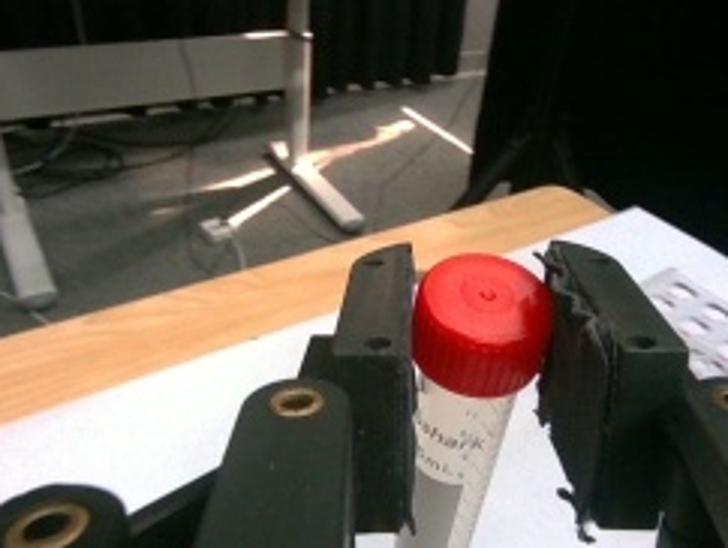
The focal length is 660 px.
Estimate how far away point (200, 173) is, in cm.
182.4
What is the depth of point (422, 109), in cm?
238.0
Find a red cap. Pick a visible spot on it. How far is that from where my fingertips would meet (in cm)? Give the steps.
Where the fingertips would meet: at (473, 321), depth ≈ 11.4 cm
Red cap: at (482, 305), depth ≈ 8.7 cm
Ahead = object depth - fingertip depth = 8.7 - 11.4 = -2.7 cm
Right of the fingertips ≈ -0.1 cm
Down from the fingertips ≈ -0.4 cm
Distance = √(ahead² + right² + down²) = √((-2.7)² + (-0.1)² + (-0.4)²) = 2.7 cm
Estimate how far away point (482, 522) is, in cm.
32.9
